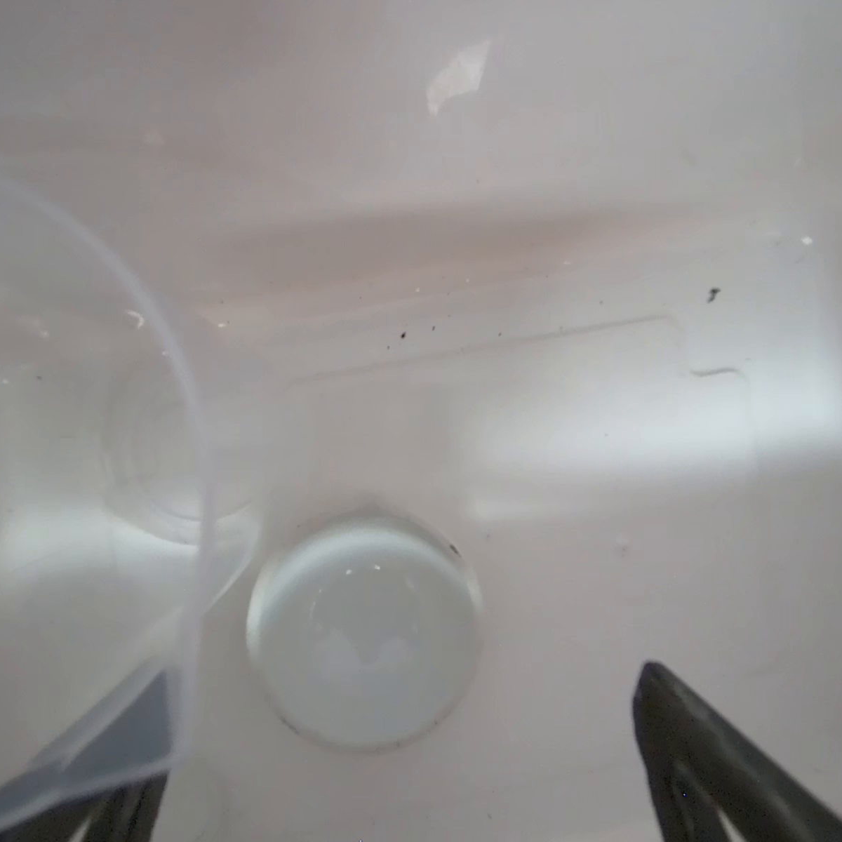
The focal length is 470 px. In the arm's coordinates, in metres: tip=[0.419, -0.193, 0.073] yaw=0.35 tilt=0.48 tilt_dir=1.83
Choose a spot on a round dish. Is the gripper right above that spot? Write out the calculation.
Round dish: pixel (362, 633)
Spot straight below the gripper: (388, 589)
Gap right in the image ≈ -0.008 m
Gap up in the image ≈ -0.009 m
Image right, in the arm's axes = (cos(yaw), sin(yaw)) = (cos(0.35), sin(0.35)) = (0.939, 0.343)
Image up, in the arm's axes = (-sin(yaw), cos(yaw)) = (-0.343, 0.939)
Move = gap right * image right + gap up * image up = -0.008 * (0.939, 0.343) + (-0.009) * (-0.343, 0.939) = (-0.004, -0.011) m
Target = tip + move = (0.419, -0.193) + (-0.004, -0.011) = (0.415, -0.204) m
Length of the move = sqrt((-0.004)^2 + (-0.011)^2) = 0.012 m
Lined up (within 0.02 m)? 0.012 < 0.02, so yes
